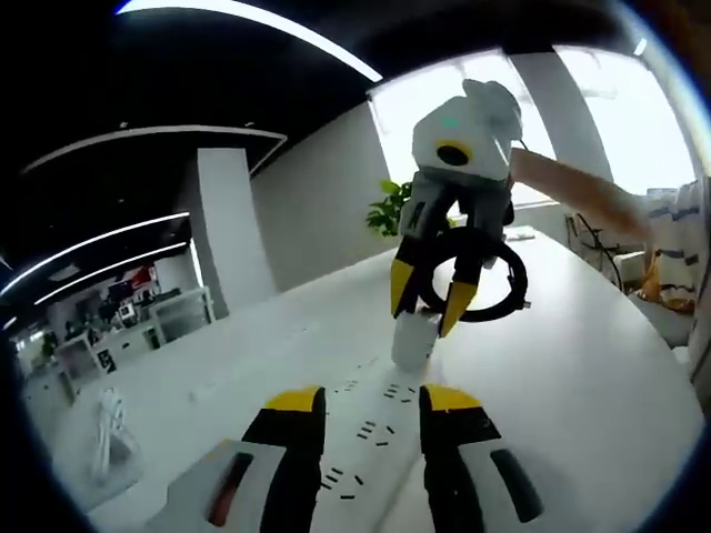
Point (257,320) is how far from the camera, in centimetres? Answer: Depth: 66.5 cm.
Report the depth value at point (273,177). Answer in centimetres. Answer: It's about 320.7 cm away.
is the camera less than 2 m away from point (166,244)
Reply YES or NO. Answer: NO.
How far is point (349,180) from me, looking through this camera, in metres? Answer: Maybe 2.573 m.
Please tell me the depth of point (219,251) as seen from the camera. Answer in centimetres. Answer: 223.9 cm, roughly.
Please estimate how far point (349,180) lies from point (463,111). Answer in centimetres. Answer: 268.6 cm or so.
